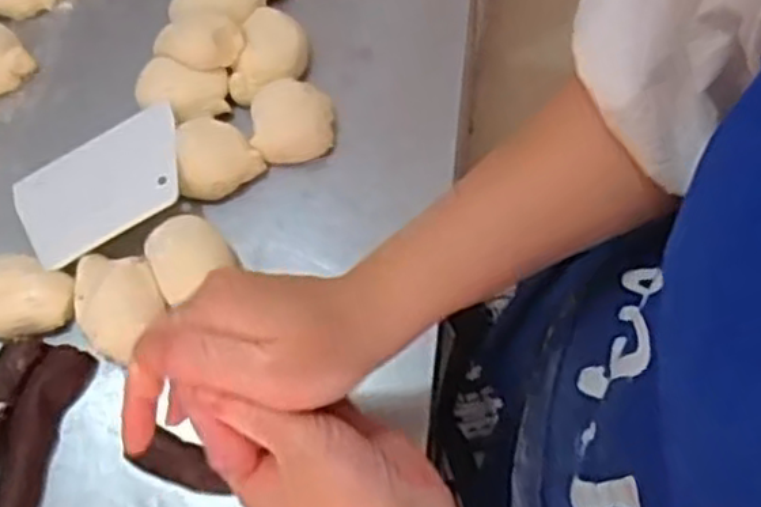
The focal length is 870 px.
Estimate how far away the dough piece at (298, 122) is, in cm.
65.9
